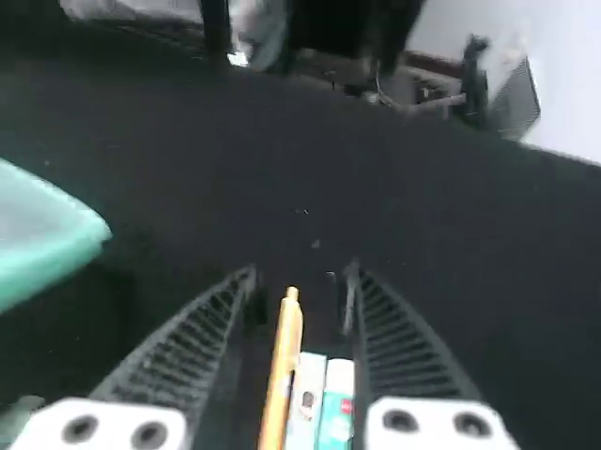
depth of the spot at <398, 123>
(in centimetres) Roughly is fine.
42
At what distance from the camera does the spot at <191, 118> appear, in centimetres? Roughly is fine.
39
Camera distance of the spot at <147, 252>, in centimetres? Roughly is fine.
31
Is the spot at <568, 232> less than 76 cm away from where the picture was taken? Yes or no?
Yes
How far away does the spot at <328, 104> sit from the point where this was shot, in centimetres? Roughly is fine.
42
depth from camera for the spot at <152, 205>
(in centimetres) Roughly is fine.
33
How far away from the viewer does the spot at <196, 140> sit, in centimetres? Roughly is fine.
38
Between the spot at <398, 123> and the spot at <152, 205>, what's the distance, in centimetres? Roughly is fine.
25
